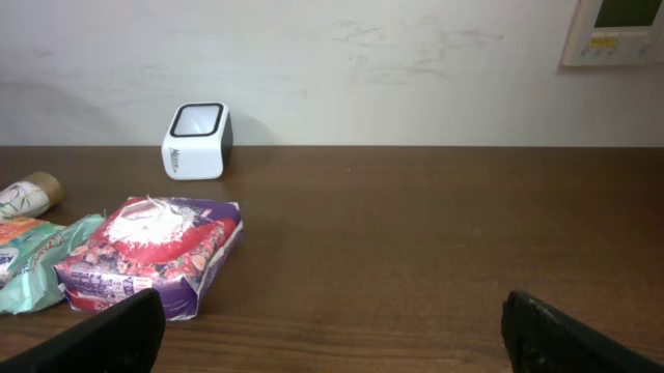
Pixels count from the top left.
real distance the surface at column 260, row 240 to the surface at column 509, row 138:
48.5 cm.
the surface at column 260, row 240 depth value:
39.2 cm.
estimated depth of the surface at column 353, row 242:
38.6 cm.
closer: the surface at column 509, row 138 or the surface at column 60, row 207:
The surface at column 60, row 207.
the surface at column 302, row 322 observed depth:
29.3 cm.
